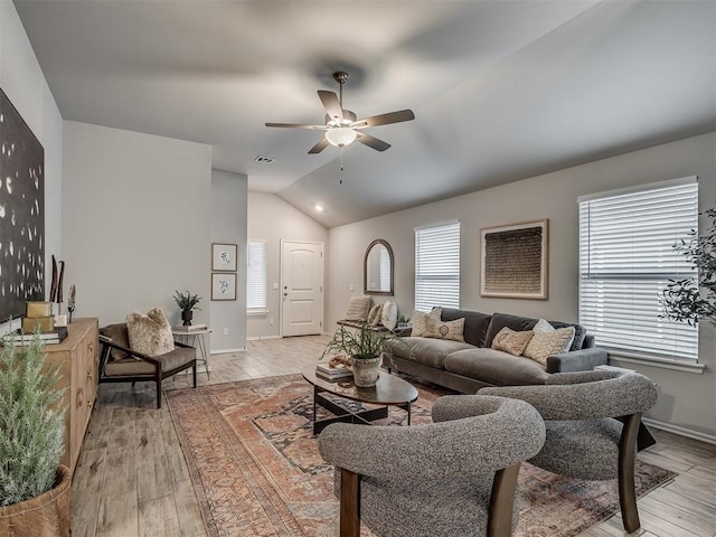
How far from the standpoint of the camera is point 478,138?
14.0 feet

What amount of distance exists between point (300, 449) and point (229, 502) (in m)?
0.75

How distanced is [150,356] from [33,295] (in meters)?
1.34

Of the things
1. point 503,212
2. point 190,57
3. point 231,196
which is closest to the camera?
point 190,57

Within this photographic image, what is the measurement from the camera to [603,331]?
12.9ft

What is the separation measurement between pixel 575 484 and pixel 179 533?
234 centimetres

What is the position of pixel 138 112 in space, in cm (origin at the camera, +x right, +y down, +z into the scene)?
(-237, -168, 422)

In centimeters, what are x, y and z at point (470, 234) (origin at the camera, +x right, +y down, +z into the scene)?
(158, -48, 552)

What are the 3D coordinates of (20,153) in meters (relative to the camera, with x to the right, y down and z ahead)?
(-2.26, -0.77, 2.62)

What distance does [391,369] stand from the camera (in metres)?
5.40

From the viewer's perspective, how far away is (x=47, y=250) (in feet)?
12.2

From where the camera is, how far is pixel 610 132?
3.55 meters

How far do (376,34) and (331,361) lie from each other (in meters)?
2.55

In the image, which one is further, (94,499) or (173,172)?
(173,172)

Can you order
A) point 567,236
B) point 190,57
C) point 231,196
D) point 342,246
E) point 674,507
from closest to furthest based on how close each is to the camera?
point 674,507
point 190,57
point 567,236
point 231,196
point 342,246

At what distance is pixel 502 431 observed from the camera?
1.27 m

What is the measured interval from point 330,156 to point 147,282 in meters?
3.03

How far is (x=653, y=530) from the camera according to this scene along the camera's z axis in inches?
80.4

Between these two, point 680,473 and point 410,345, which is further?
point 410,345

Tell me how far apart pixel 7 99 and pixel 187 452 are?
8.50ft

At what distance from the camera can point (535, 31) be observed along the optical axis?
2.78 m

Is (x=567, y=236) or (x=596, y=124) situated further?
(x=567, y=236)

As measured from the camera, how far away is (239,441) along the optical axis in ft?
10.2
